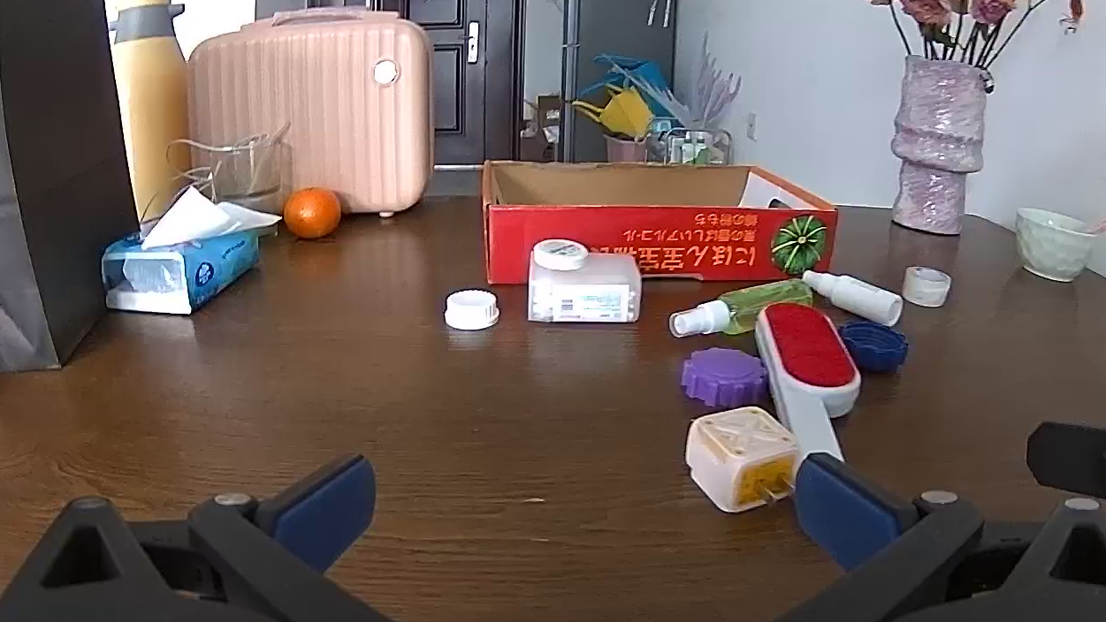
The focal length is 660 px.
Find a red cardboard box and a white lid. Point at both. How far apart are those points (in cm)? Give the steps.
Red cardboard box: at (720, 223), depth ~ 57.7 cm
White lid: at (558, 252), depth ~ 49.2 cm
Offset across the image ~ 14.3 cm
Depth offset = 57.7 - 49.2 = 8.5 cm
Straight-line distance = sqrt(offset across the image**2 + depth offset**2) = sqrt(14.3**2 + 8.5**2) = 16.6 cm
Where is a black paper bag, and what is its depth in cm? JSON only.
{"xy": [57, 144], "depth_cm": 39.5}
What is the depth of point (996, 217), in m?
0.95
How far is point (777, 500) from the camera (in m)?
0.31
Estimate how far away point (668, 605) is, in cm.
24.5
